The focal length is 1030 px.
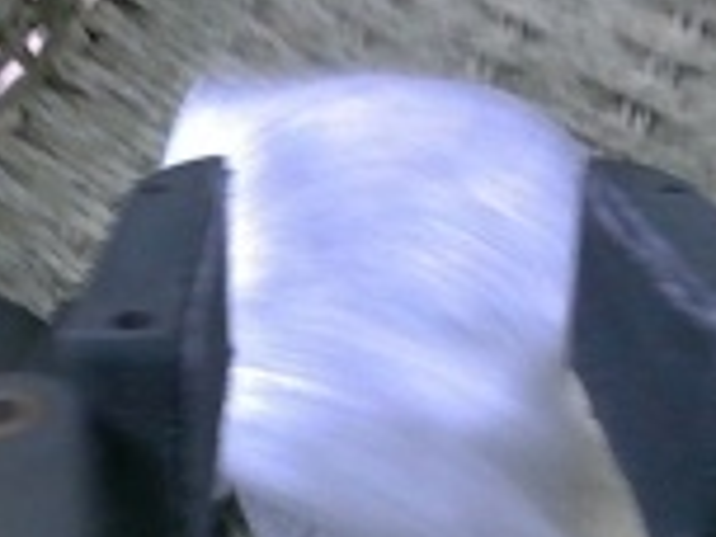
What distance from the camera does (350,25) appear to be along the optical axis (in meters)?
0.198

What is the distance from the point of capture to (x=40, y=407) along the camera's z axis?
69 millimetres

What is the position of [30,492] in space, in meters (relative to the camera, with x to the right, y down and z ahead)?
(-0.020, 0.013, 0.062)

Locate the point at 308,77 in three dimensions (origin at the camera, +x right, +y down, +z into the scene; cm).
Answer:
(-1.0, -3.7, 19.7)

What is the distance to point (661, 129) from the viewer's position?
0.596ft

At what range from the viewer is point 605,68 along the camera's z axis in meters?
0.186

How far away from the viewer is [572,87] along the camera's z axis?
0.186 metres

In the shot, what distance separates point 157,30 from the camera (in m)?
0.207

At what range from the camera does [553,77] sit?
0.188 m

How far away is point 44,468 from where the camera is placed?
2.51 inches

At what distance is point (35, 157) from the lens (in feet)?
0.668

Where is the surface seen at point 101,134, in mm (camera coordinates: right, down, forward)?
(-52, -27, 203)
